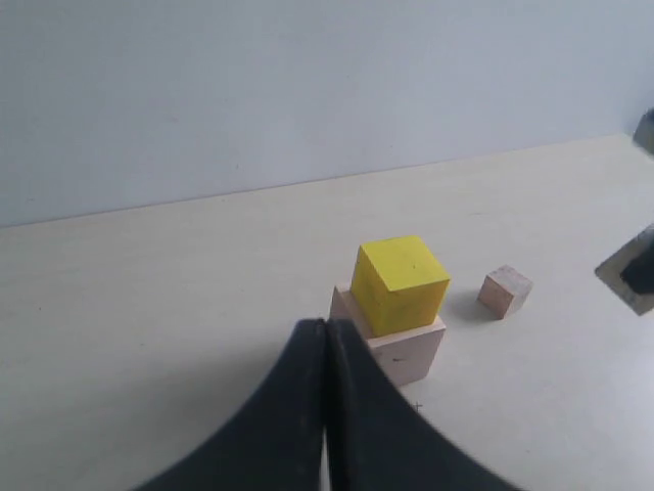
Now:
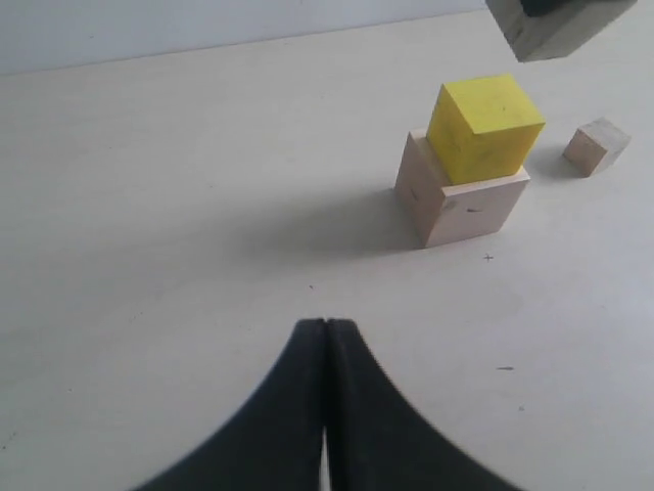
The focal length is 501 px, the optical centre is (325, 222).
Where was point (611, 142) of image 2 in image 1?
[517, 287]
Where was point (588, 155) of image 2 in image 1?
[499, 300]
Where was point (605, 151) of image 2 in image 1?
[512, 296]
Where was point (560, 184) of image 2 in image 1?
[478, 328]
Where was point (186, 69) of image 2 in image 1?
[124, 227]
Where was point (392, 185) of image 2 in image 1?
hidden
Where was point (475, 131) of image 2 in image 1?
[390, 289]
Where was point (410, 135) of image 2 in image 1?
[336, 288]
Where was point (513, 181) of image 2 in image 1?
[431, 330]
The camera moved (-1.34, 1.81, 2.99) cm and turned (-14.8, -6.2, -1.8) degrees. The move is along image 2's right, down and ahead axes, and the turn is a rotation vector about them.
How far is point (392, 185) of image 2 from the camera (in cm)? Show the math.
Same point in image 1: hidden, so can't triangulate
Depth by eye ≈ 51.9 cm
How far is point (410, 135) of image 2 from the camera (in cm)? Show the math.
Same point in image 1: (336, 288)
Lens distortion: small
Corrected for the turn = (336, 288) rotated by (14.8, 6.2, 1.8) degrees = (391, 159)
Parallax in y = 159 − 135 = 24 px
Pixels from centre = 159 − 222 = -63 px
Depth = (focal length × move down − pixels from centre × move ahead) / parallax = (501 × 1.81 − (-63) × 2.99) / 24 = (906.81 − (-188.37)) / 24 = 1095.18 / 24 = 45.6 cm
